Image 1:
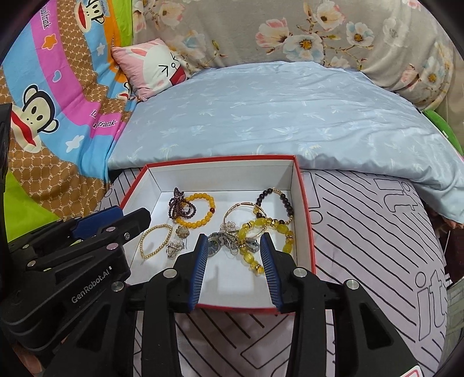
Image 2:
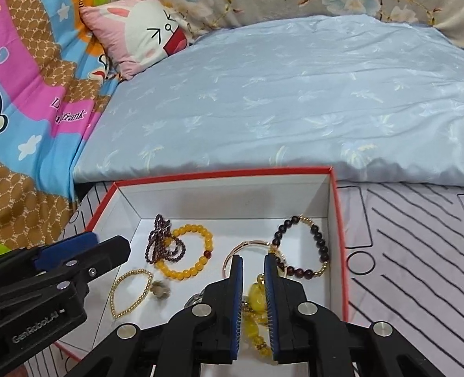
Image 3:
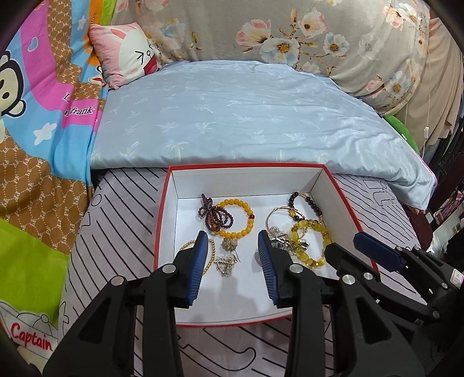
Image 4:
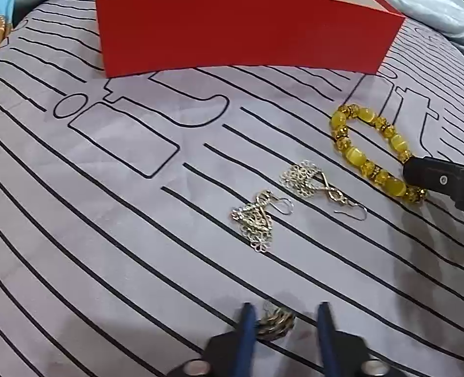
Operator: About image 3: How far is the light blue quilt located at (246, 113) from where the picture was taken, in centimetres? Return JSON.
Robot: {"estimate_cm": 40}
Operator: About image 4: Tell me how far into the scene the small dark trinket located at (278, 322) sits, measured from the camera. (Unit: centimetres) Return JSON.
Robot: {"estimate_cm": 12}
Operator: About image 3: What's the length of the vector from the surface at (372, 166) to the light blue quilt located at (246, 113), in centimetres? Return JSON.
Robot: {"estimate_cm": 34}
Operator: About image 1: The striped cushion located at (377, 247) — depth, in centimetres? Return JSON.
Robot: {"estimate_cm": 18}
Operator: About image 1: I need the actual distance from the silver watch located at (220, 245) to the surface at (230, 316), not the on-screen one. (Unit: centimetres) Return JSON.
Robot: {"estimate_cm": 9}
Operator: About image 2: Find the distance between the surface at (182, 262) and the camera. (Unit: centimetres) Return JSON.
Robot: {"estimate_cm": 23}
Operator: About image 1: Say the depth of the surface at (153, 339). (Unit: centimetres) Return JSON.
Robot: {"estimate_cm": 4}
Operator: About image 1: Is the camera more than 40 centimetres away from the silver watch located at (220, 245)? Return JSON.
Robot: {"estimate": false}
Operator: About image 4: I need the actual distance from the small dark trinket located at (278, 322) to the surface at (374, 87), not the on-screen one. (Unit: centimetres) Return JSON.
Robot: {"estimate_cm": 21}
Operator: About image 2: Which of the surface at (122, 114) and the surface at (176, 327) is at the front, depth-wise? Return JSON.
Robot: {"estimate": "surface at (176, 327)"}
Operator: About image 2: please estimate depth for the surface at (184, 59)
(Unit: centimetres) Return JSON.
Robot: {"estimate_cm": 69}
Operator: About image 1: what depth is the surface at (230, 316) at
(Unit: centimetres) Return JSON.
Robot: {"estimate_cm": 16}
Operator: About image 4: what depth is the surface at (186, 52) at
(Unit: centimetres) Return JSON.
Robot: {"estimate_cm": 20}
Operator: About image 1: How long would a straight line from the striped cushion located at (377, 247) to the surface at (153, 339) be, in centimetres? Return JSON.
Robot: {"estimate_cm": 26}
